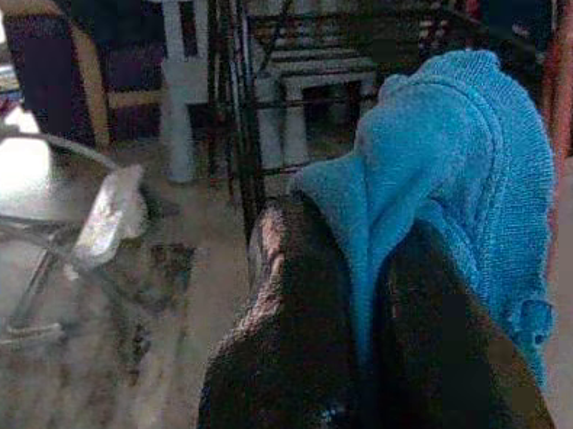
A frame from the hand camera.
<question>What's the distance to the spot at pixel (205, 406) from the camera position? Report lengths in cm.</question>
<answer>approx. 6.3 centimeters</answer>
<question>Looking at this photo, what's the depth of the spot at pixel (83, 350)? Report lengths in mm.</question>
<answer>approx. 1062 millimeters</answer>
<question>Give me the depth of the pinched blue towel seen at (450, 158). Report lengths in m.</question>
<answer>approx. 0.087 meters</answer>
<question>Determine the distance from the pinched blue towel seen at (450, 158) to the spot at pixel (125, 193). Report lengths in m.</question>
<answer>approx. 1.133 meters</answer>
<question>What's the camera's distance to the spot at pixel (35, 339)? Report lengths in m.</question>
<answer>approx. 1.064 meters</answer>
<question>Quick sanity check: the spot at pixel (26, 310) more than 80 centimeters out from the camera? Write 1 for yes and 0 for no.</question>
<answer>1</answer>
